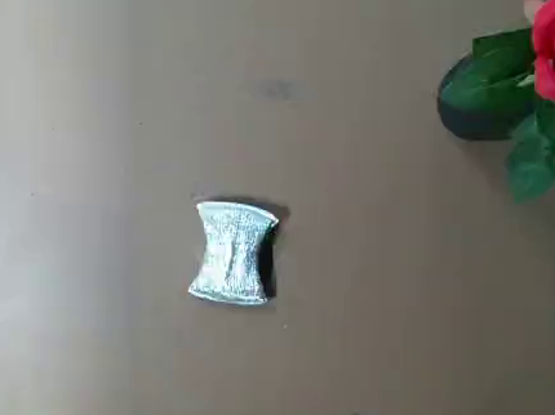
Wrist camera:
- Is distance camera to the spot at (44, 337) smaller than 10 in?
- no
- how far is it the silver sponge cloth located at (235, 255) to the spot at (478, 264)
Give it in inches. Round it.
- about 12 in
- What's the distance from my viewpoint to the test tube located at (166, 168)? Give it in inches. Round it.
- No test tube in view, so I can't say.
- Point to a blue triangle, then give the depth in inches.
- I can't see the blue triangle here.
